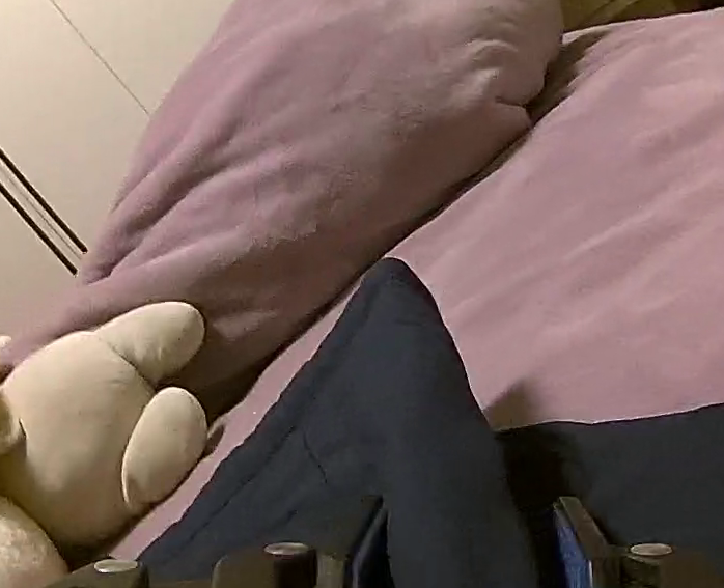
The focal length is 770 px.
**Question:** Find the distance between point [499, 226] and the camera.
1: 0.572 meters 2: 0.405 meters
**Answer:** 2: 0.405 meters

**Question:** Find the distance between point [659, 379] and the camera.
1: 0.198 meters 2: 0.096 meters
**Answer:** 1: 0.198 meters

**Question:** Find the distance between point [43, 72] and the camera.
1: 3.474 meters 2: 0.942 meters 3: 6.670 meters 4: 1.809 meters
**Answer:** 4: 1.809 meters

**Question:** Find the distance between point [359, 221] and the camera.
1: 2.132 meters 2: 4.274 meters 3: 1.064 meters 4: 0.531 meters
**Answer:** 4: 0.531 meters

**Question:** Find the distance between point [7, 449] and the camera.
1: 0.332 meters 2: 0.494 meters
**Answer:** 2: 0.494 meters

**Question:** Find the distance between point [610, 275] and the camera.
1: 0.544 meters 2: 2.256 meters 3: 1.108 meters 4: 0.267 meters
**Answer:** 4: 0.267 meters

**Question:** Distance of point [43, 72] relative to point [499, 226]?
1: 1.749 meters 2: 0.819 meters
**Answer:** 1: 1.749 meters

